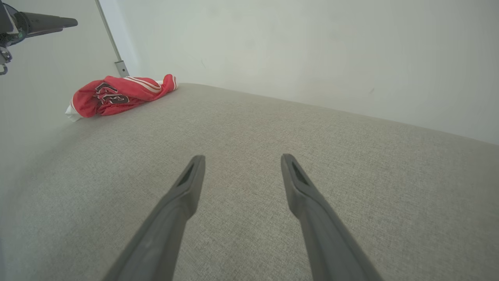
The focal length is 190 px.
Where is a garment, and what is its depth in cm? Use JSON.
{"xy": [110, 96], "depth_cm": 39.2}
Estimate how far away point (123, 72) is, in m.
1.02
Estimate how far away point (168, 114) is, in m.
0.36
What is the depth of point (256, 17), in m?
0.51
